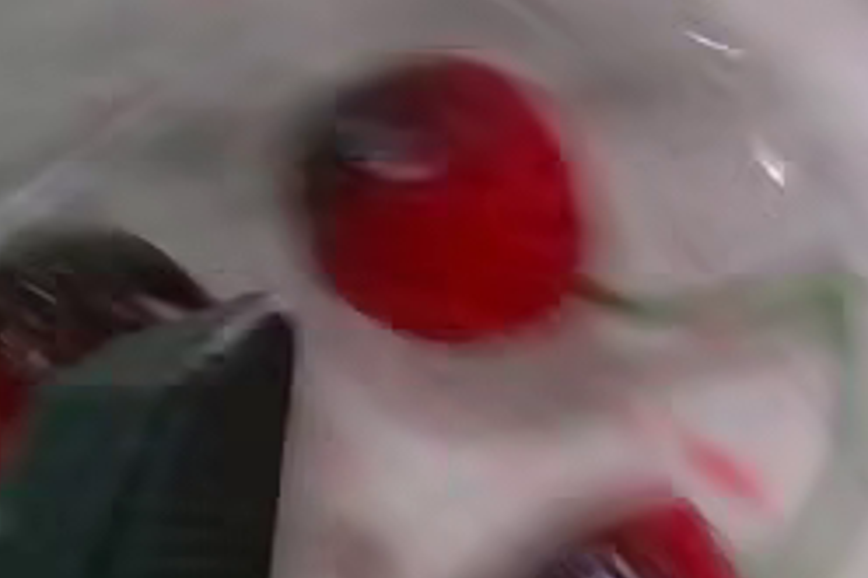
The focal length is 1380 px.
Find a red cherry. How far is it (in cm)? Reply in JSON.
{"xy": [439, 197], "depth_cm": 13.3}
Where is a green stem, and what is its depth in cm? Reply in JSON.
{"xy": [796, 565], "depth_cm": 14.6}
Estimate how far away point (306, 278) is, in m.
0.141
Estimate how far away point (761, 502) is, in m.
0.146
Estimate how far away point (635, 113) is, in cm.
14.9
